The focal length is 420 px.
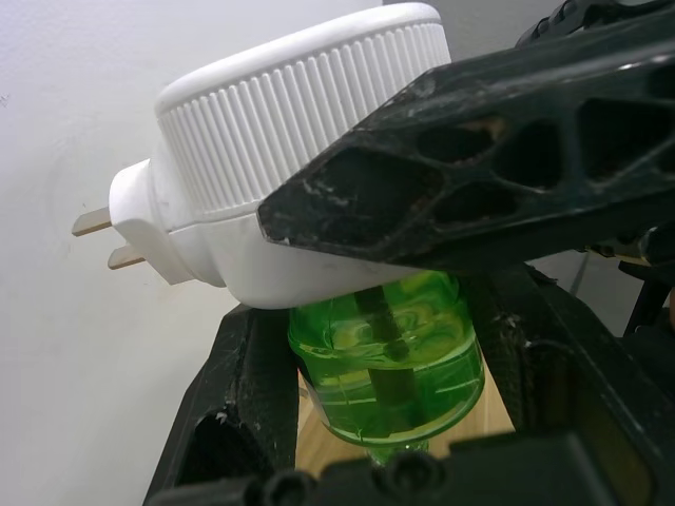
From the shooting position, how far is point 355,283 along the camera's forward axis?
6.2cm

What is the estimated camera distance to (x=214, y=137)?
0.060m

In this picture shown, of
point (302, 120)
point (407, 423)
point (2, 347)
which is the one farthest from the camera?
point (2, 347)

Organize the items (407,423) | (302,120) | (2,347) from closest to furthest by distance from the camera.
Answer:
(302,120), (407,423), (2,347)

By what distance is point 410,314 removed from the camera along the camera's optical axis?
78 mm

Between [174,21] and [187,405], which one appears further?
[174,21]

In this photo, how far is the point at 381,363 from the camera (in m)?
0.080

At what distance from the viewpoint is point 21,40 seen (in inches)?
6.02

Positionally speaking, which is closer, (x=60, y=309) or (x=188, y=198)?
(x=188, y=198)

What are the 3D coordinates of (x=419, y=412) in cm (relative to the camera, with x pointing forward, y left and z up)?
(8.4, -1.6, -3.2)

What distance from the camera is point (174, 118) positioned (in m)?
0.061

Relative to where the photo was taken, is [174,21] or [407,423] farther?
[174,21]

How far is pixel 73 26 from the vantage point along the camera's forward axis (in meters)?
0.169

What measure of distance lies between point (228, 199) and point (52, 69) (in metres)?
0.158

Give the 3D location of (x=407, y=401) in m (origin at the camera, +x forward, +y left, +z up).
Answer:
(0.083, -0.014, -0.030)

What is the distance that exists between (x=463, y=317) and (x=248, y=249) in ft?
0.145

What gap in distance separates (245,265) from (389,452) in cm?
5.0

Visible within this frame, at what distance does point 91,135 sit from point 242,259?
0.563 feet

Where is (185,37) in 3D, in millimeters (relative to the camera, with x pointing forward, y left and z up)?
(230, 86, 120)

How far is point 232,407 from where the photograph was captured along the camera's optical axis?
0.060 meters

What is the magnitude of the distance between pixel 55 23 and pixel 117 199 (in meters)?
0.144

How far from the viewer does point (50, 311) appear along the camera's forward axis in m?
0.198

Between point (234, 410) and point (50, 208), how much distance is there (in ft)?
0.564
